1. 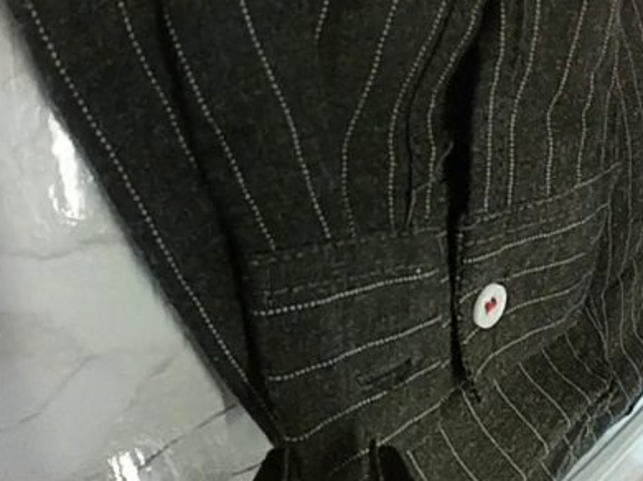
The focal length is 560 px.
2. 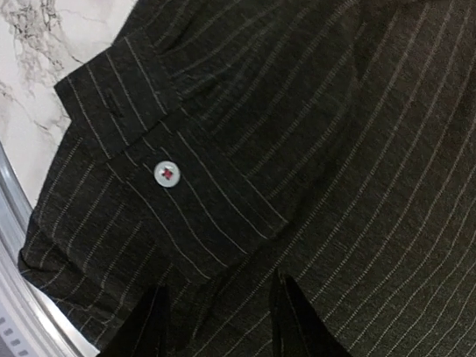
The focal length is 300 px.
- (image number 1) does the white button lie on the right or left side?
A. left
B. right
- B
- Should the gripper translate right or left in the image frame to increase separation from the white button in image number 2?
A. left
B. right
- B
